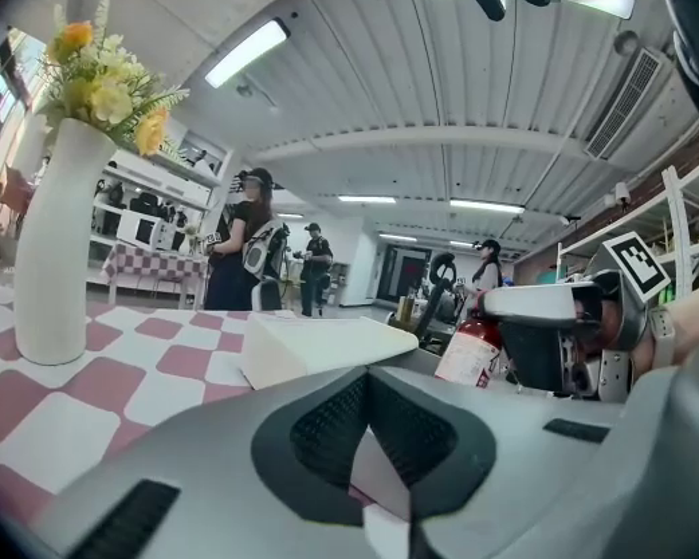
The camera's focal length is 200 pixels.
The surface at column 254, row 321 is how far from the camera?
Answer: 0.249 m
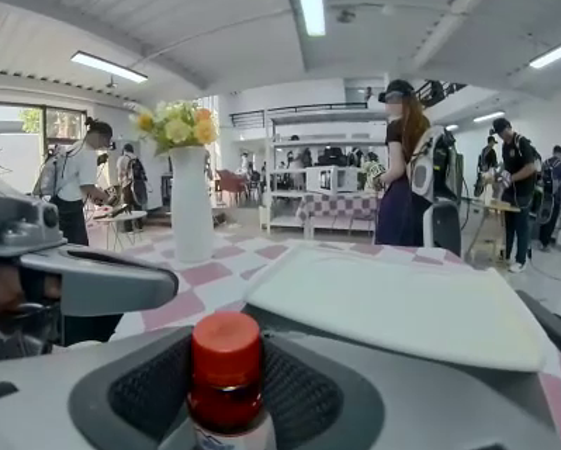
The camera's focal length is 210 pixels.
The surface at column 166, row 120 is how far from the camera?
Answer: 0.352 m
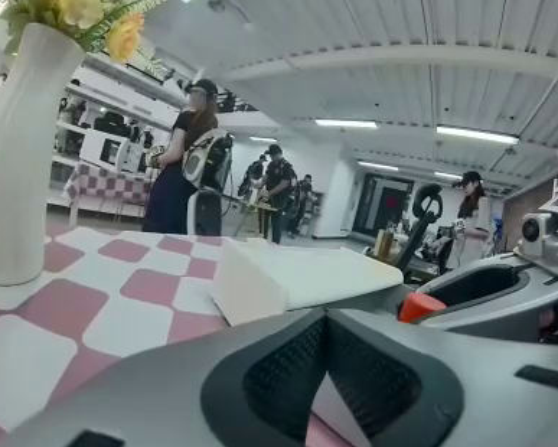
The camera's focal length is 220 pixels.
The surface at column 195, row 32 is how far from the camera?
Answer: 2.635 m
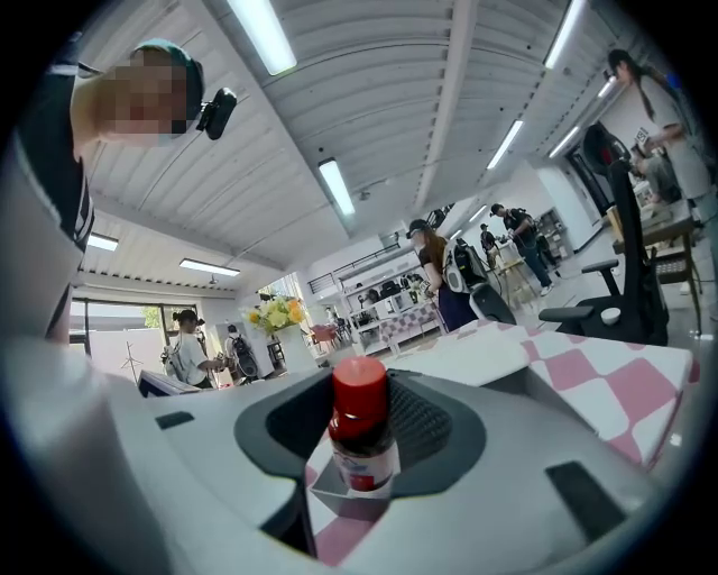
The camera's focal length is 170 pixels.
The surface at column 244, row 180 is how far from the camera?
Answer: 1.691 m
